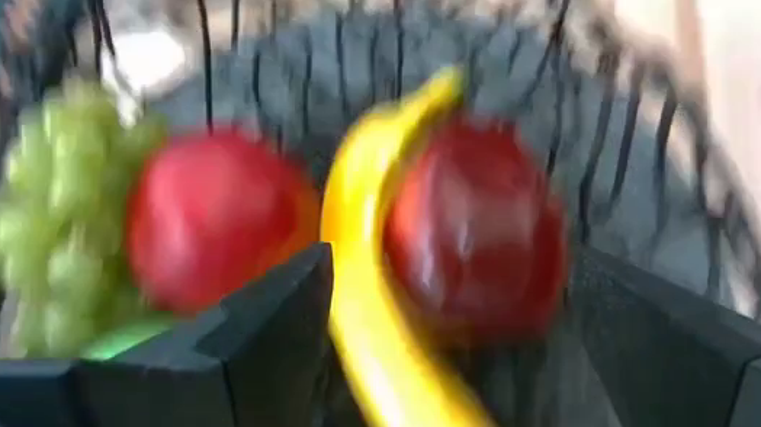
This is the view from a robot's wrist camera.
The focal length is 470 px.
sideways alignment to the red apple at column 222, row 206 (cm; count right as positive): -8
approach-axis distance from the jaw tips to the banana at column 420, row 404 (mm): 39
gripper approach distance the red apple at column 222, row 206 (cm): 7
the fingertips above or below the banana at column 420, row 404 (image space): above
